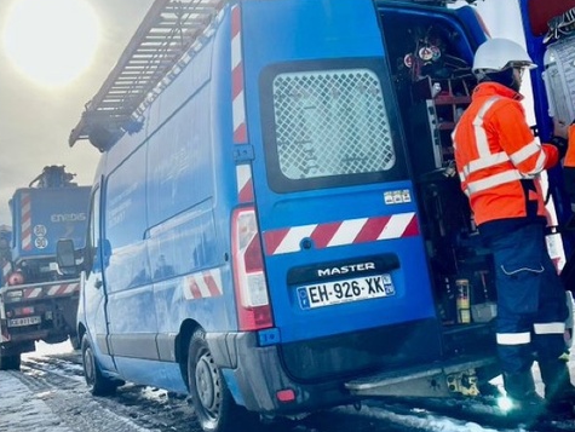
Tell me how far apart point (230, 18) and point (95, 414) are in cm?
426

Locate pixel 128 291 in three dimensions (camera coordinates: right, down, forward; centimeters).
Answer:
(-140, 66, 624)

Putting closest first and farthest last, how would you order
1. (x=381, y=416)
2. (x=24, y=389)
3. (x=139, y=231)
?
1. (x=381, y=416)
2. (x=139, y=231)
3. (x=24, y=389)

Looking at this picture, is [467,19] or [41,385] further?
[41,385]

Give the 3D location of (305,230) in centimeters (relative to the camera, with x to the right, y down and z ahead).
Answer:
(10, 8, 396)

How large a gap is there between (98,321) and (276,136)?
13.7ft

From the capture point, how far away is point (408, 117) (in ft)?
15.3

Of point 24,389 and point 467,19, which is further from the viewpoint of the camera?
point 24,389

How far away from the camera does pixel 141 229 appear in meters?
5.75

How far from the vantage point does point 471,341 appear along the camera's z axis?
4.30 m

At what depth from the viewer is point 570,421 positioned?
398 centimetres

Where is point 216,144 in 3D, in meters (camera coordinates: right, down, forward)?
(-0.41, -0.41, 4.08)

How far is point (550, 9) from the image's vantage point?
4818 mm

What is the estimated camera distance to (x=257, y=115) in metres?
4.03

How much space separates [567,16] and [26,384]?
29.2ft

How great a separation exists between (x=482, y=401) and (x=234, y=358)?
1.87 metres

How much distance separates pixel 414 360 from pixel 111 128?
4.46 meters

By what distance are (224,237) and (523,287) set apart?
170 centimetres

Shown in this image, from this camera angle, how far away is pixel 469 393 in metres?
4.24

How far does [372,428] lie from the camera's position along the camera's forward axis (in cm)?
452

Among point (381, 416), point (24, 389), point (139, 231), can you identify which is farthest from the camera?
point (24, 389)

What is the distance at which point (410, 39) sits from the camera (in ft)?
16.5
